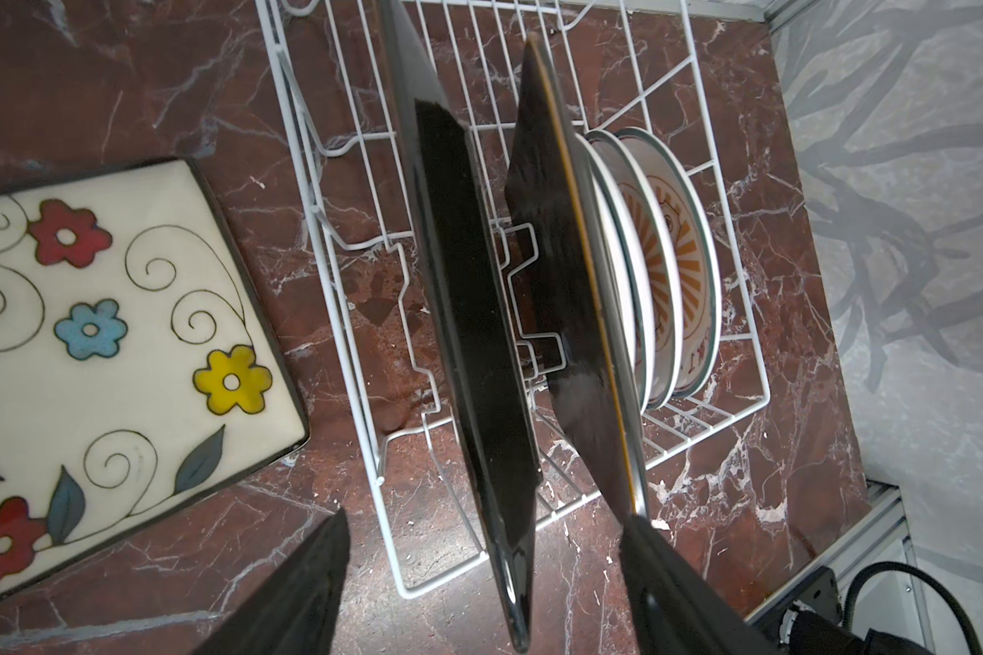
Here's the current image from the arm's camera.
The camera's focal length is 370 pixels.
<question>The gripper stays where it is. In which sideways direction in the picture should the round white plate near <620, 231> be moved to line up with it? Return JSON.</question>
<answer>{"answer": "left"}</answer>
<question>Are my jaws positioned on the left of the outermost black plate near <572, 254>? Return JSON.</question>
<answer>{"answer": true}</answer>
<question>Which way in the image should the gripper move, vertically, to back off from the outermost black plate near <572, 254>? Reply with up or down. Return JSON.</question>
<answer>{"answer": "down"}</answer>
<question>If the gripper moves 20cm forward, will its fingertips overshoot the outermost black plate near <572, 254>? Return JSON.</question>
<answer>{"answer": true}</answer>
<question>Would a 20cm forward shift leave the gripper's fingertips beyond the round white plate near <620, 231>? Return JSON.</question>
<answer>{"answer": true}</answer>
